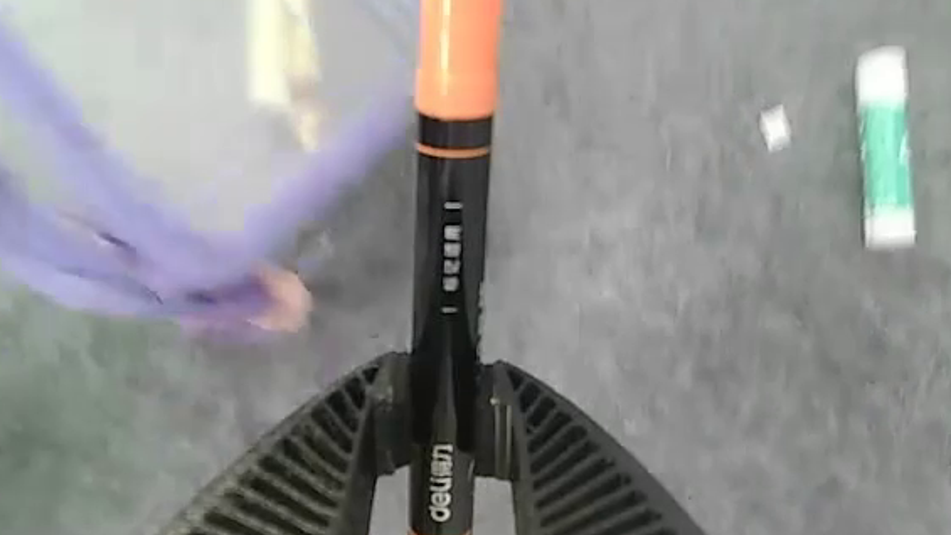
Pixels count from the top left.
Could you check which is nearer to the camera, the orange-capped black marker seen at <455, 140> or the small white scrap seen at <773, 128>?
The orange-capped black marker, by the look of it.
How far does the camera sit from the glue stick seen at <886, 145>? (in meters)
Roughly 0.328 meters.
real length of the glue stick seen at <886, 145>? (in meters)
It measures roughly 0.093 meters.
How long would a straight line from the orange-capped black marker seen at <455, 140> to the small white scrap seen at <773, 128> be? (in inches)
approx 10.5 inches
